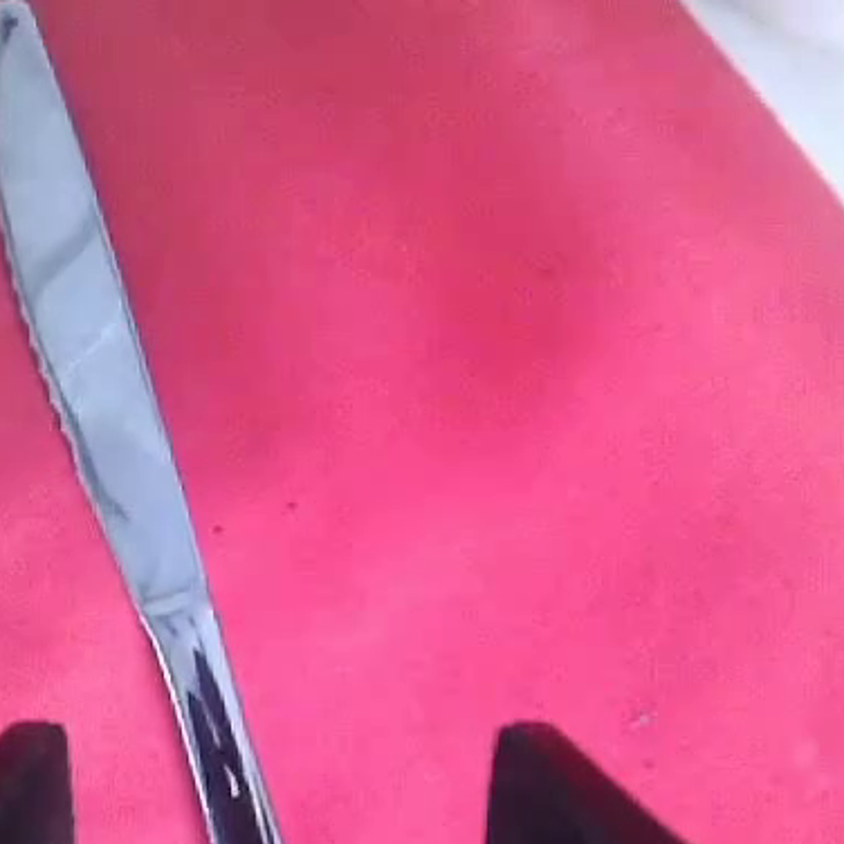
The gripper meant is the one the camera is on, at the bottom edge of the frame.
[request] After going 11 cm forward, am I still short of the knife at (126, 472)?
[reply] no
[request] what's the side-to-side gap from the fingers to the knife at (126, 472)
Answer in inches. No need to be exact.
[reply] 1 in left
